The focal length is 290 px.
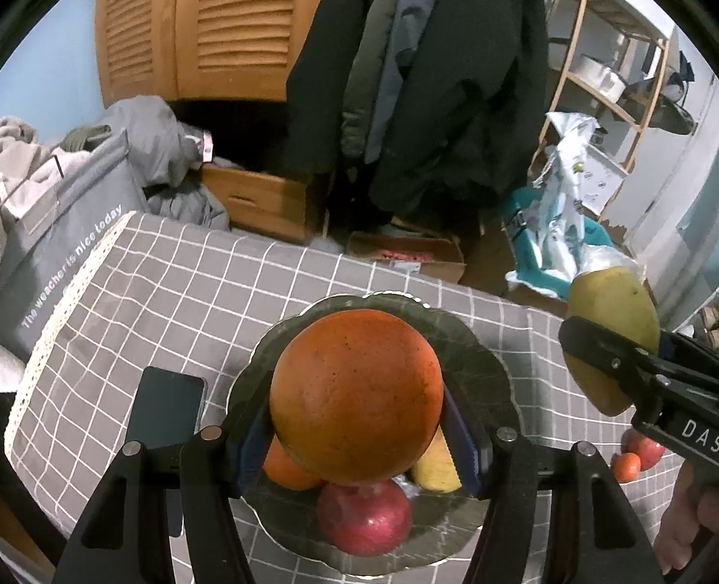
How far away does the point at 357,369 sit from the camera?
0.08 m

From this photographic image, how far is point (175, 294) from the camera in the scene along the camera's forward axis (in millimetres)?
286

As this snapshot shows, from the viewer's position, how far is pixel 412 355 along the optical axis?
0.09 m

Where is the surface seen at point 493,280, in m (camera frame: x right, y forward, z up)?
(0.278, 0.563, 0.026)

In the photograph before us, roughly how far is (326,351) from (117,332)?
30.6cm

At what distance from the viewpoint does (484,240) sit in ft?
2.07

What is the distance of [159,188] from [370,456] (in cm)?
74.3

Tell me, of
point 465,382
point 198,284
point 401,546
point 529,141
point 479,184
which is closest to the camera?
point 401,546

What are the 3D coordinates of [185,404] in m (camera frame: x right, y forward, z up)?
(-0.163, 0.222, -0.104)

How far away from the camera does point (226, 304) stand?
294 mm

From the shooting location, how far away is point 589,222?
59.9 cm

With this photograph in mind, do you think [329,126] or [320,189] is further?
[320,189]

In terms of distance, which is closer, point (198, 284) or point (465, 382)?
point (465, 382)

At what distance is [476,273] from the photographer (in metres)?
0.64

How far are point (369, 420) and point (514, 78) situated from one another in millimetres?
559

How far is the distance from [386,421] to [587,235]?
84.8 centimetres

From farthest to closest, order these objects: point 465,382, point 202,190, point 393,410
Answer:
point 202,190 → point 465,382 → point 393,410

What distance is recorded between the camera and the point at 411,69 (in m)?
0.34

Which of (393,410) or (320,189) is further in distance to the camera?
(320,189)

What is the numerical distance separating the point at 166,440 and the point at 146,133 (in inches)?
23.29

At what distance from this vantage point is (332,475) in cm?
7.7

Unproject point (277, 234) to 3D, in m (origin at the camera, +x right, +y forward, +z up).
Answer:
(-0.237, 0.809, 0.168)
